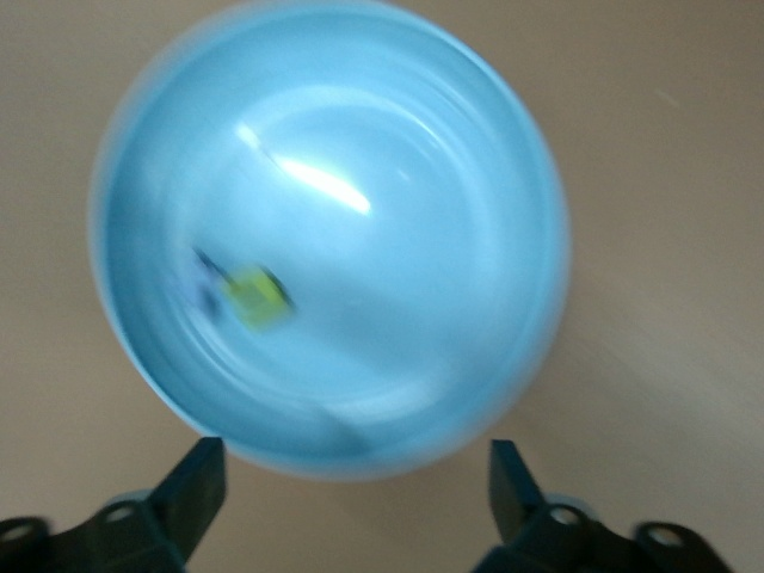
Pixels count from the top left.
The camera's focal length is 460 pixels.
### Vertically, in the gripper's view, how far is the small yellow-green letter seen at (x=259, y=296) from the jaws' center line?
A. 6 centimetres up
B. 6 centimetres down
A

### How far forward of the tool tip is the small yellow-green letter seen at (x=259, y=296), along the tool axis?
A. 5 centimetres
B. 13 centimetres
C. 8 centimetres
A

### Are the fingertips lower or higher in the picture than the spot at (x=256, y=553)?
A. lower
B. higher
B

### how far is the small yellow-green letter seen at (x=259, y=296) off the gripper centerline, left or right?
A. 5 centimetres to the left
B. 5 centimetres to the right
A

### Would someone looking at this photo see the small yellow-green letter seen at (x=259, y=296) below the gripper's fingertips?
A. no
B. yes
A

